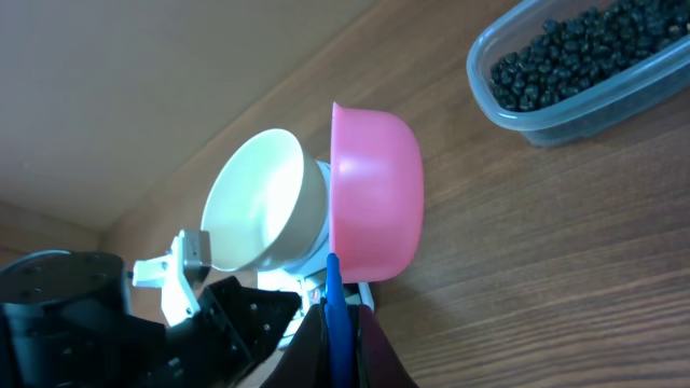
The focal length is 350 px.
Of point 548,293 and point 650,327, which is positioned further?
point 548,293

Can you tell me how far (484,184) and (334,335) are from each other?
0.287m

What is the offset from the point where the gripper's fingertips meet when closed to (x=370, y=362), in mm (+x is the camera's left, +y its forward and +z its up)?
(-5, -32, 4)

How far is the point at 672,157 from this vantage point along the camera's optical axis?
24.7 cm

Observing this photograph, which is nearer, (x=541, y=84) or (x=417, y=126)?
(x=541, y=84)

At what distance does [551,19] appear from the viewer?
290 millimetres

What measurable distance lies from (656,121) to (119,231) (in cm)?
103.9

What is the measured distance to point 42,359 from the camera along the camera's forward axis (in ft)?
0.549

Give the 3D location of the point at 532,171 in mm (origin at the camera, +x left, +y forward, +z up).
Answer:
(-167, 304, 19)

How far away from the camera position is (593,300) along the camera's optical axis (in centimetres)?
24.3

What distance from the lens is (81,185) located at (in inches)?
32.24

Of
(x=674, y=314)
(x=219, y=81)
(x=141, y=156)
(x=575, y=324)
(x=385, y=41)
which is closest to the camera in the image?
(x=674, y=314)

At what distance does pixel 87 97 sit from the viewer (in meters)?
0.636

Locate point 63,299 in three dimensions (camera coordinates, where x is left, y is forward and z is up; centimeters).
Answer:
(13.4, 16.7, -5.1)

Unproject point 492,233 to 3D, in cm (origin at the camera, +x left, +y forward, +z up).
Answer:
(-13.2, 30.5, -3.5)

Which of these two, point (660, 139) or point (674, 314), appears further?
point (660, 139)

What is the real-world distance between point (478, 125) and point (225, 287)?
0.927 feet

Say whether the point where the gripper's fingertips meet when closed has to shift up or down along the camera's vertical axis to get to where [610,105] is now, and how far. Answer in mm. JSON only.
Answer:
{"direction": "up", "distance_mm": 98}

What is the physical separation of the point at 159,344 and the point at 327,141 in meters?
0.341

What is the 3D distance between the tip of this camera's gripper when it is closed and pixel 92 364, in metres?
0.166

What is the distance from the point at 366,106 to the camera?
47.8 cm

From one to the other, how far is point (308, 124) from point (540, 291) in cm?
39.2

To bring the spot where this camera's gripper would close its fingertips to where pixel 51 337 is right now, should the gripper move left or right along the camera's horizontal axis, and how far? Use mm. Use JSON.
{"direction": "left", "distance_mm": 140}

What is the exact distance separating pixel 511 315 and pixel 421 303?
7.8cm

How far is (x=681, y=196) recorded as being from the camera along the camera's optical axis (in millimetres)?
236

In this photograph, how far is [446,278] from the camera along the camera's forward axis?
31.4 centimetres

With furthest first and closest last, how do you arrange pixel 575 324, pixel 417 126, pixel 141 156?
1. pixel 141 156
2. pixel 417 126
3. pixel 575 324
